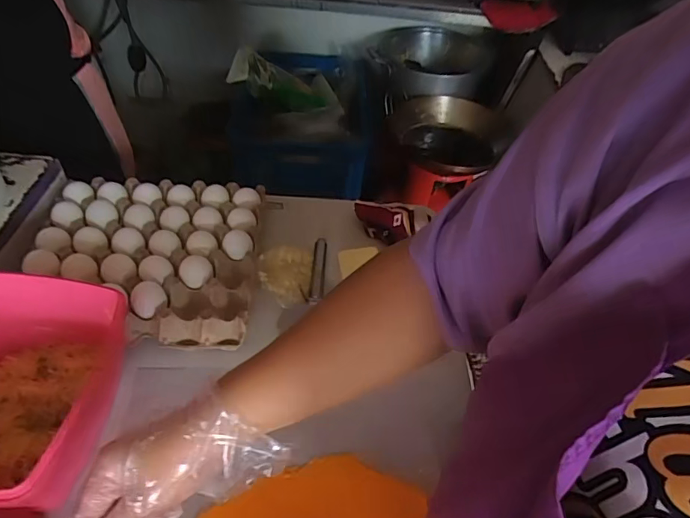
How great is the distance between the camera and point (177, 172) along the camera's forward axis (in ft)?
5.67

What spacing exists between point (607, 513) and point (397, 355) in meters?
0.20

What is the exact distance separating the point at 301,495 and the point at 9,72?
762 millimetres

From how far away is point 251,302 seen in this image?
0.60 metres

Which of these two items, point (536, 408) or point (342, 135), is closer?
point (536, 408)

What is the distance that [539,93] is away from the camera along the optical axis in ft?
4.18

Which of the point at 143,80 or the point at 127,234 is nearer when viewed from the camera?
the point at 127,234

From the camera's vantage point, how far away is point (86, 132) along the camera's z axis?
83.9cm

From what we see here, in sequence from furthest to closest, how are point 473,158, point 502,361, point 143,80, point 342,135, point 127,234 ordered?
point 143,80 > point 473,158 > point 342,135 > point 127,234 > point 502,361

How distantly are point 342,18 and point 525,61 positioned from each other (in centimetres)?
51.0

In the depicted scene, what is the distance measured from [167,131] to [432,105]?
829 mm

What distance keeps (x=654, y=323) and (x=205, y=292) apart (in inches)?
20.69

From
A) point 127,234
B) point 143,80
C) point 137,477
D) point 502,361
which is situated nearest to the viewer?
point 502,361

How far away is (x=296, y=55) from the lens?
1493mm

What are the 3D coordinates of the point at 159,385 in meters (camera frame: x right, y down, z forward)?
(-0.219, 0.149, 0.560)

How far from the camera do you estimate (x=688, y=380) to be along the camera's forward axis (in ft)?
0.52

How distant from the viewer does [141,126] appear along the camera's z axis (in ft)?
5.07

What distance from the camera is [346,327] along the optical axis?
0.36 metres

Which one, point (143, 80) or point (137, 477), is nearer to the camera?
point (137, 477)

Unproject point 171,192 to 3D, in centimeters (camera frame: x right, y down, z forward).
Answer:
(-25.4, -9.8, 69.7)

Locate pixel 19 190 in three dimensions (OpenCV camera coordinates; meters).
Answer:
(-0.446, -0.094, 0.652)

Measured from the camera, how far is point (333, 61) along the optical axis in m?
1.46

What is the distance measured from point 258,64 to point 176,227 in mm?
790
